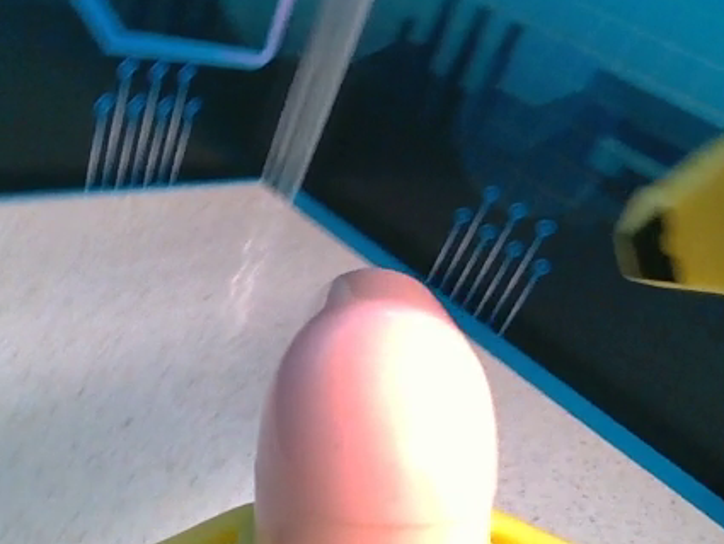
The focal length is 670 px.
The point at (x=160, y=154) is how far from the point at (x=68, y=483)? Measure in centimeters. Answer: 45.6 centimeters
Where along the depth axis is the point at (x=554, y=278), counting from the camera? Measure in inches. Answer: 28.6 inches
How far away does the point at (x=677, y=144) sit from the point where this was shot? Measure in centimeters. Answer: 63.6 centimeters
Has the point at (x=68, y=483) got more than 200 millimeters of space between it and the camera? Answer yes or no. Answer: Yes
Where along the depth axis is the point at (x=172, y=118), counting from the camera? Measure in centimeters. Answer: 73.5 centimeters
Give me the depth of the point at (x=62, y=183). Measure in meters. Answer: 0.673 meters
